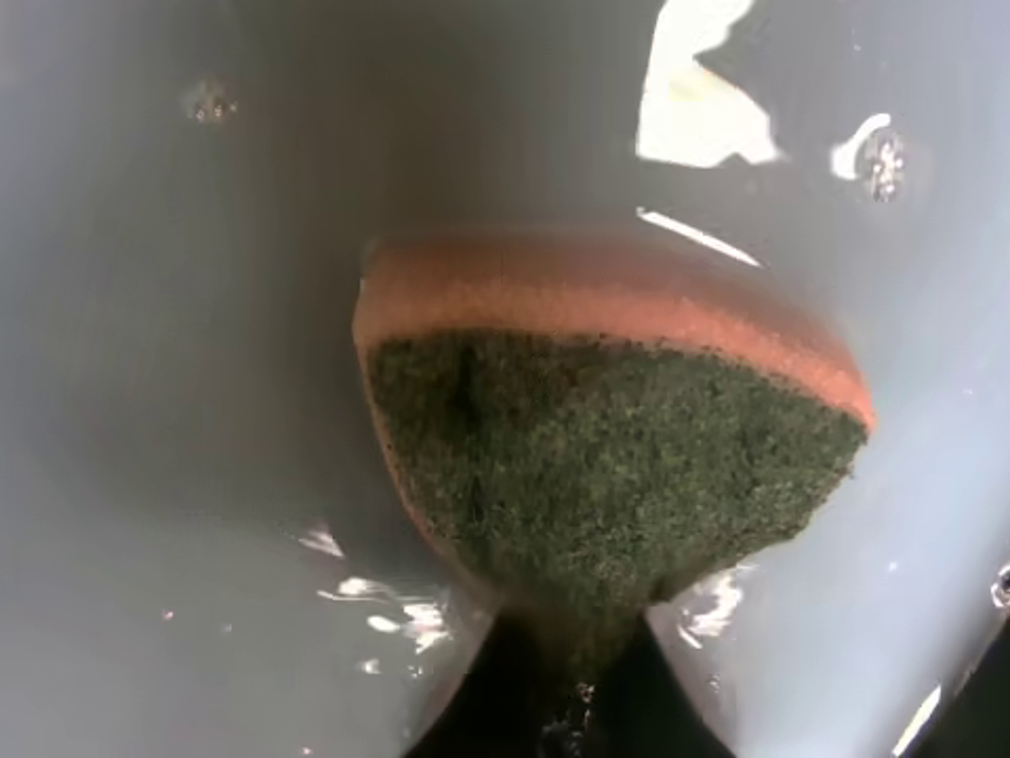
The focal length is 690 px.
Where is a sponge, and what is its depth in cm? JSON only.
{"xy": [611, 474], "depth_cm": 7.5}
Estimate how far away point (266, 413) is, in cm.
8.0
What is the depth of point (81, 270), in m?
0.075
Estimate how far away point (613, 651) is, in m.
0.073
